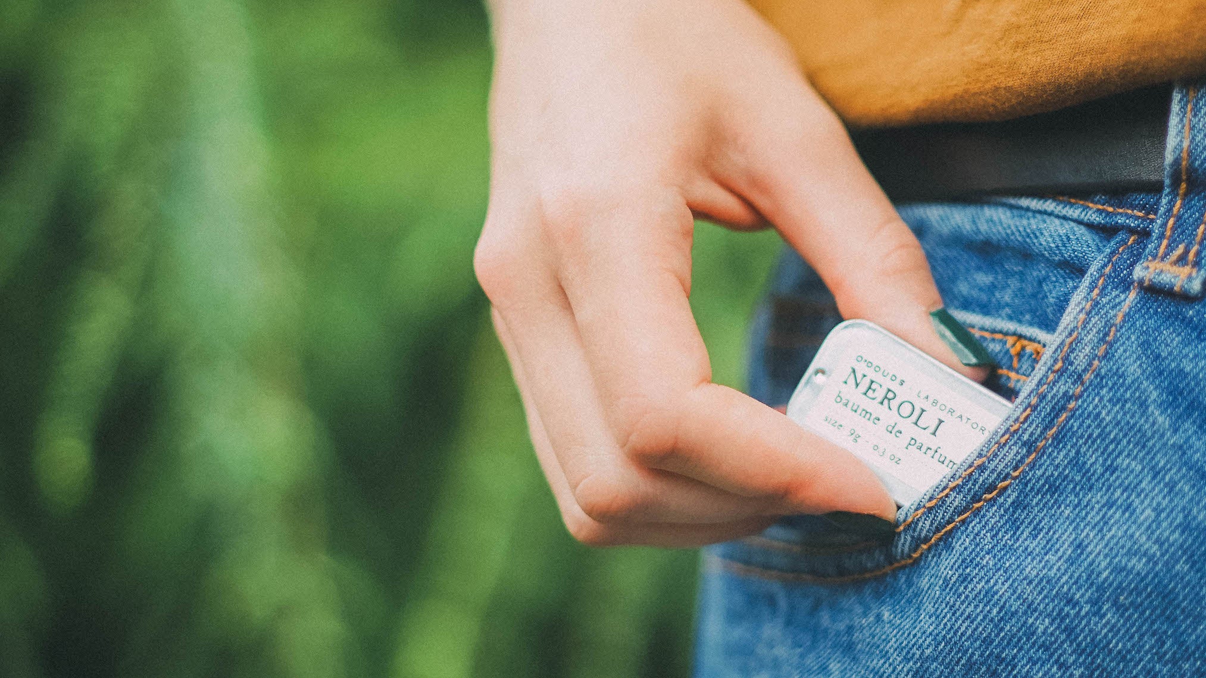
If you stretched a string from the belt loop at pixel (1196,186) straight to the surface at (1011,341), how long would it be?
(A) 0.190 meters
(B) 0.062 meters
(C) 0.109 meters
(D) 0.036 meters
B
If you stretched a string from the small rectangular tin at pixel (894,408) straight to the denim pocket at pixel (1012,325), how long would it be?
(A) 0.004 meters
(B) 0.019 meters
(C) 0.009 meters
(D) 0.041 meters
D
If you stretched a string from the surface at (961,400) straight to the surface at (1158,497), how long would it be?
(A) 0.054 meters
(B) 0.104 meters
A
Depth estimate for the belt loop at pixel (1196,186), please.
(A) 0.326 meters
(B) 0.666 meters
A
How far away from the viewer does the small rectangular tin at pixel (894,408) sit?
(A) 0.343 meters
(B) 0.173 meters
A
